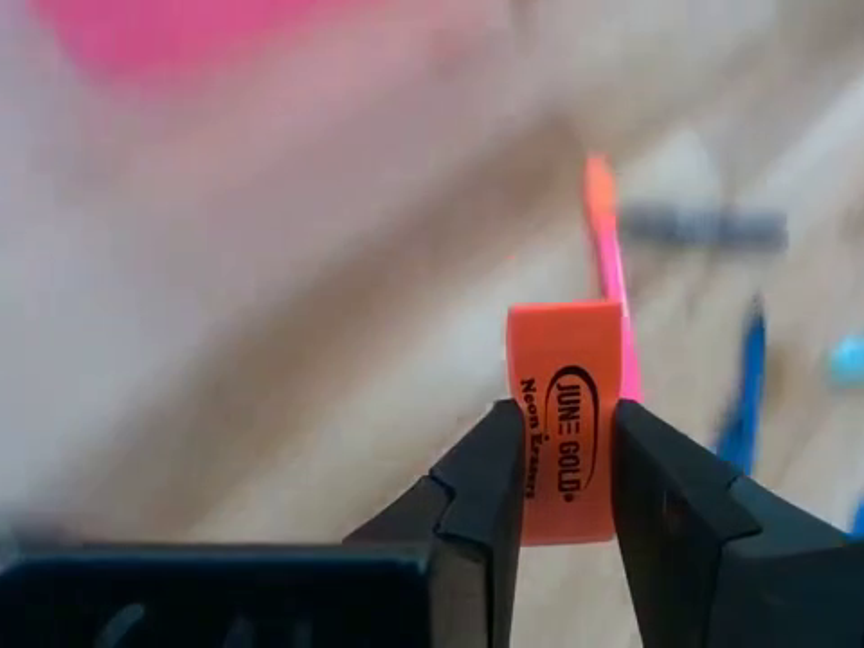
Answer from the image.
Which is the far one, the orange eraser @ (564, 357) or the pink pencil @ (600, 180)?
the pink pencil
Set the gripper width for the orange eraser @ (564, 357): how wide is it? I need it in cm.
1.5 centimetres
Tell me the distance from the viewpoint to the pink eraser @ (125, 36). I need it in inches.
7.5 inches
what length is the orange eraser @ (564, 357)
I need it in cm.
4.1 centimetres
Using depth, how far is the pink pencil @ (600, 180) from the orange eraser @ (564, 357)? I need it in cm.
16.4 centimetres
